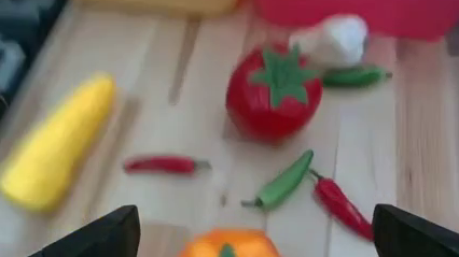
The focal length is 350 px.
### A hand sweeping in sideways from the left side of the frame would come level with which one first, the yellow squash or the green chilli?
the yellow squash

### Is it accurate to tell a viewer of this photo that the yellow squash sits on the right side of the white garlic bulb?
no

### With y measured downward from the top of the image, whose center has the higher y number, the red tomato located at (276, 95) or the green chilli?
the green chilli

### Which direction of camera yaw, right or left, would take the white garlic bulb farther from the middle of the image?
left

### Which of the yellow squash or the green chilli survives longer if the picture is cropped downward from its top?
the green chilli

